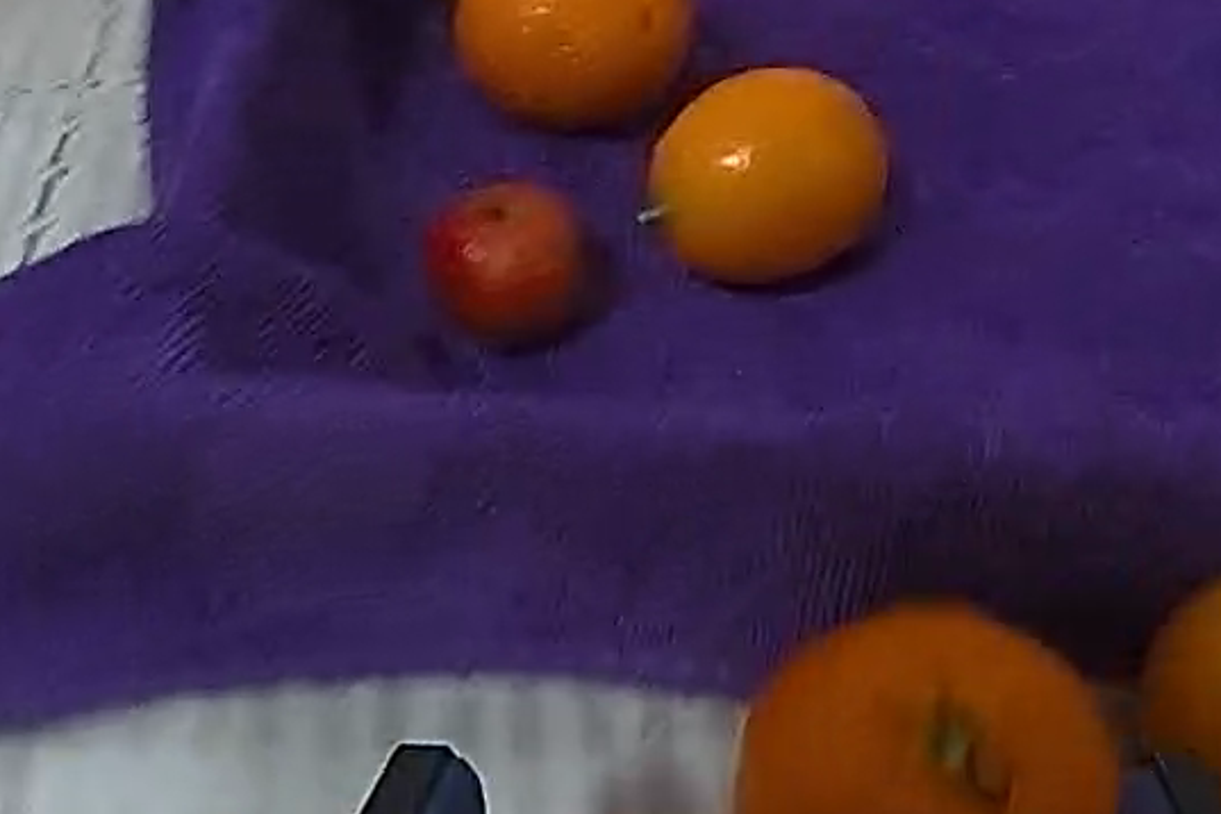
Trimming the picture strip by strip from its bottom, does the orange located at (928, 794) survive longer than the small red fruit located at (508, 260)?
no

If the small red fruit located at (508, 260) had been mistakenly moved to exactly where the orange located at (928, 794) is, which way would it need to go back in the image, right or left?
left

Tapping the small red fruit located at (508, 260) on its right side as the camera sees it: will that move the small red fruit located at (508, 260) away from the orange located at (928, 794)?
yes

